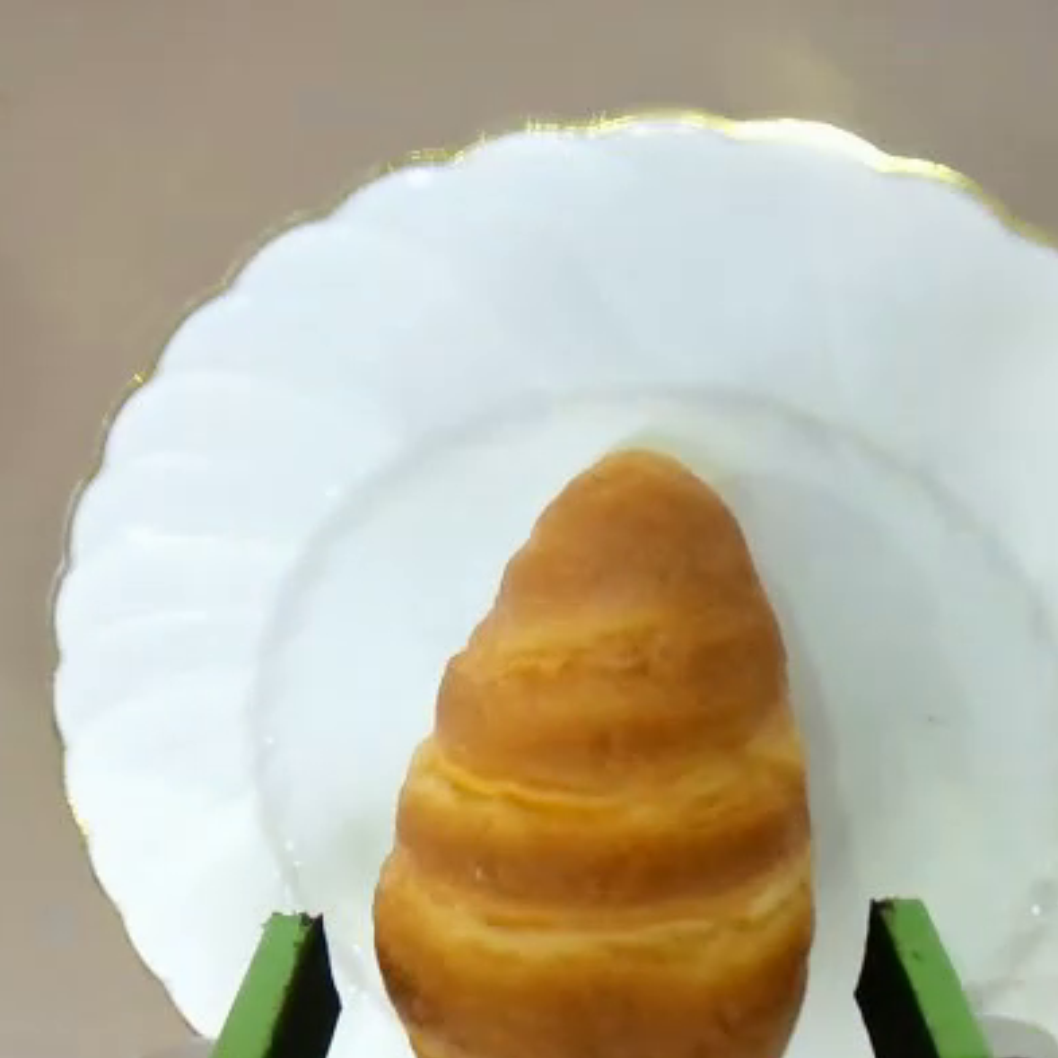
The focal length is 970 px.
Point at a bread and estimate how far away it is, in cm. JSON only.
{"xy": [607, 808], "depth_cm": 12.4}
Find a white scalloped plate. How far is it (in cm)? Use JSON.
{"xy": [1037, 348], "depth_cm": 11.4}
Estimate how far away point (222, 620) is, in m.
0.158
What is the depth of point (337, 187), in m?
0.136
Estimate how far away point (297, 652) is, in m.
0.160
